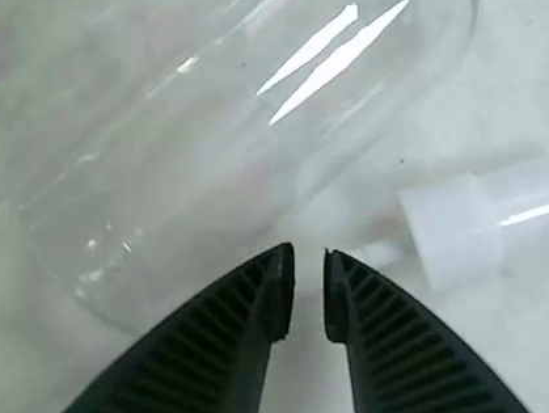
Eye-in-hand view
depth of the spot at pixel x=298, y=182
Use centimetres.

14.4 cm

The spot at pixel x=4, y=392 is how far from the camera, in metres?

0.147 m

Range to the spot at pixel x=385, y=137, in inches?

5.6 in

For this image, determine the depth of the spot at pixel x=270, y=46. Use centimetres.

14.4 cm

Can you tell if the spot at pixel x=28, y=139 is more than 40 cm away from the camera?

no

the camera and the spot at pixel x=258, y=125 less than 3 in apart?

no

